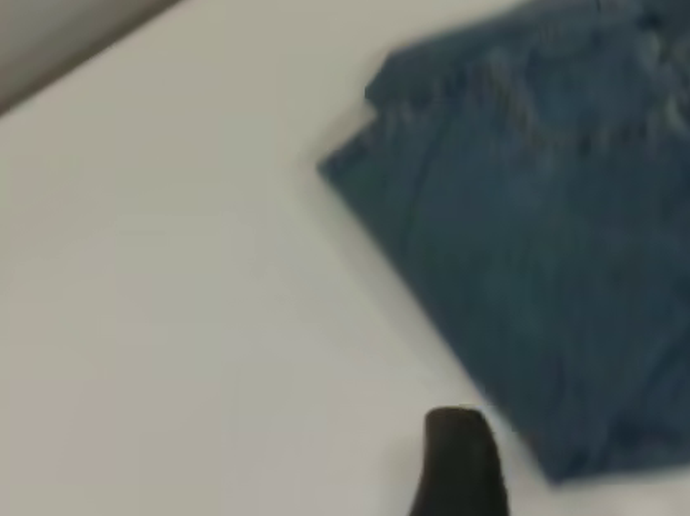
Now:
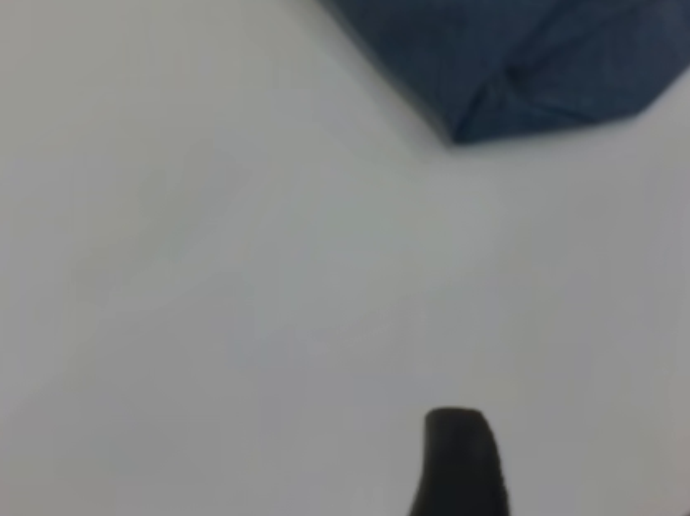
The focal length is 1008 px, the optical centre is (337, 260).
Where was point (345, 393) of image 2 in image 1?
out of view
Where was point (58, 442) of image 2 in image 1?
out of view
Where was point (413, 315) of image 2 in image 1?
out of view
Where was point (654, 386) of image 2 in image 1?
out of view
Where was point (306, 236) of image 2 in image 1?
out of view
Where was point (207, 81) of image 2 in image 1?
[283, 395]
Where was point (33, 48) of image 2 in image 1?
[101, 349]
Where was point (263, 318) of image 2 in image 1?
out of view
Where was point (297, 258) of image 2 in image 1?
out of view
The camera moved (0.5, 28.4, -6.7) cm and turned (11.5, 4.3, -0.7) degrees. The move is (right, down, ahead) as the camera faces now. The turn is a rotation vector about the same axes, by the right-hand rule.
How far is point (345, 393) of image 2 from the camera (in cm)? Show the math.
Same point in image 1: out of view, so can't triangulate
Estimated depth ≈ 50.1 cm
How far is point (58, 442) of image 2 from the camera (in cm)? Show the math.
Same point in image 1: out of view, so can't triangulate
Estimated depth ≈ 49.6 cm
